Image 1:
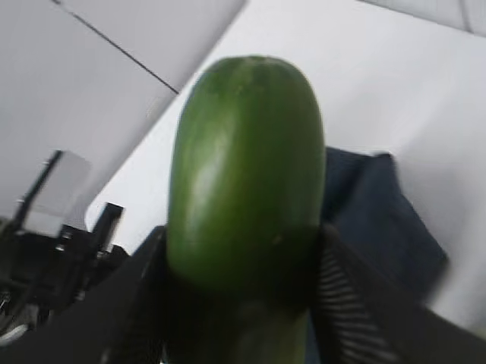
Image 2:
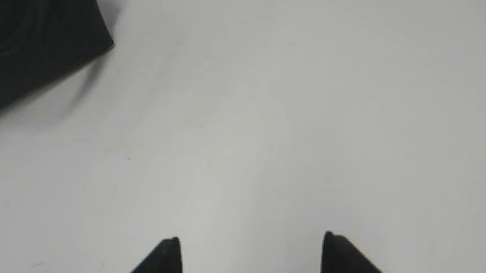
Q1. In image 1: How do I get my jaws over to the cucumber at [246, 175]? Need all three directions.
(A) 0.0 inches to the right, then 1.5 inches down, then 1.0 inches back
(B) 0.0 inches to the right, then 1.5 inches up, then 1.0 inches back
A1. B

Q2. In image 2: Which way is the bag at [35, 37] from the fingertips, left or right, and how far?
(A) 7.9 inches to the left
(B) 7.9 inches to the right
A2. A

